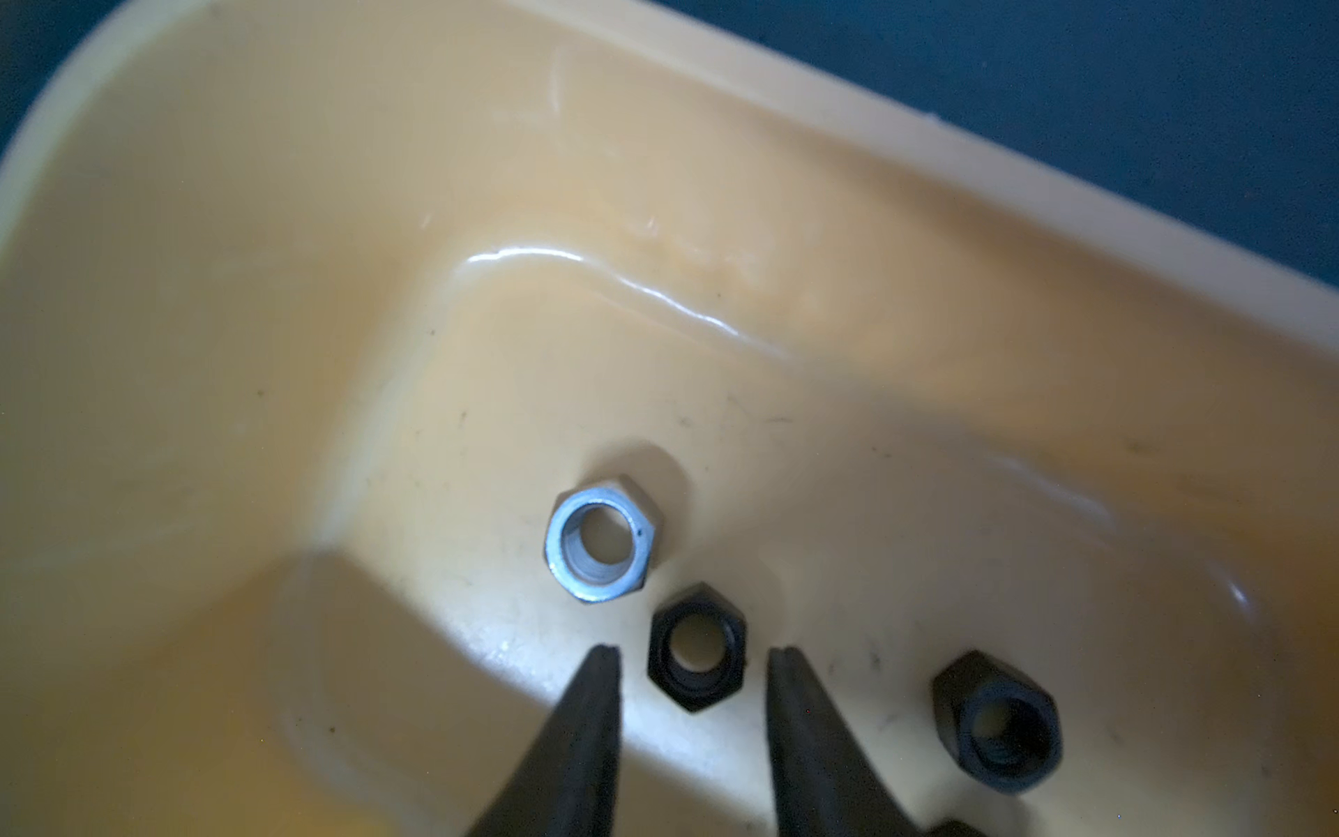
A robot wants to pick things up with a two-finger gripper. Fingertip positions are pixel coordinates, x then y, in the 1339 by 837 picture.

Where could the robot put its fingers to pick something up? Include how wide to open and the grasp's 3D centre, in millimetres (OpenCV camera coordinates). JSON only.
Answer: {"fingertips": [[922, 799], [1052, 630]], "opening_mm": 45, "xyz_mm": [68, 63, 104]}

